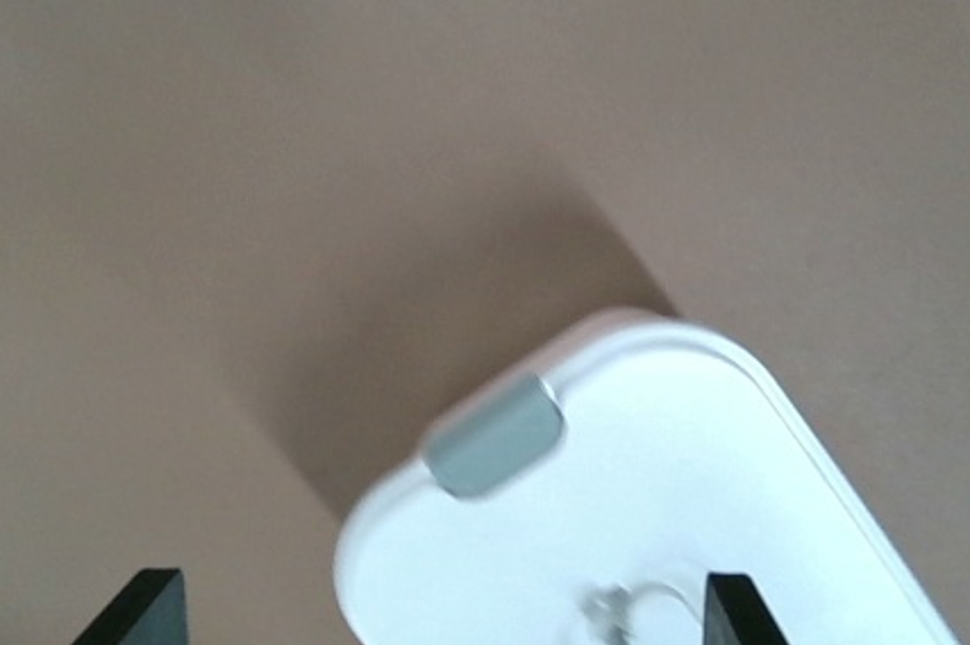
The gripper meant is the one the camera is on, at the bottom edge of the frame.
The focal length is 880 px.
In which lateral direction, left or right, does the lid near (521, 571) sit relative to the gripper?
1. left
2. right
2. right
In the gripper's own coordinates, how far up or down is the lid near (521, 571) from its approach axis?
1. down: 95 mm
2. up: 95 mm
1. down: 95 mm
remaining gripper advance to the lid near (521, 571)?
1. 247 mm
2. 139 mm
1. 247 mm
